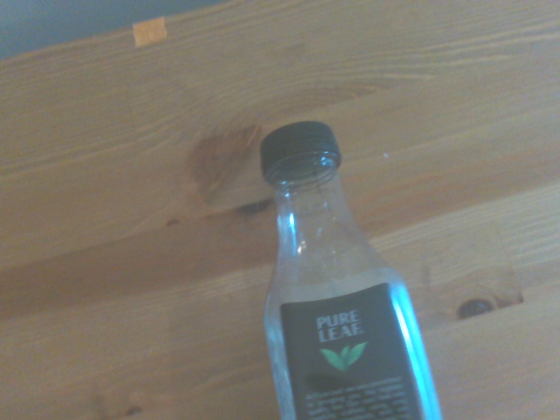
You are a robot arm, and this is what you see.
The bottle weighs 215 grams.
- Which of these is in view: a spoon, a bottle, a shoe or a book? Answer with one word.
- Bottle
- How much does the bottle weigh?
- The bottle weighs 215 grams.
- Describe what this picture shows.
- A clear Pure Leaf bottle with a dark cap and dark label is on a knotty wooden surface, with a small orange scrap near the top edge.
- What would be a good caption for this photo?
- A clear bottle with a dark cap on a wooden surface.
- Distance of the bottle @ <343, 337> from camera < 50 cm?
- yep
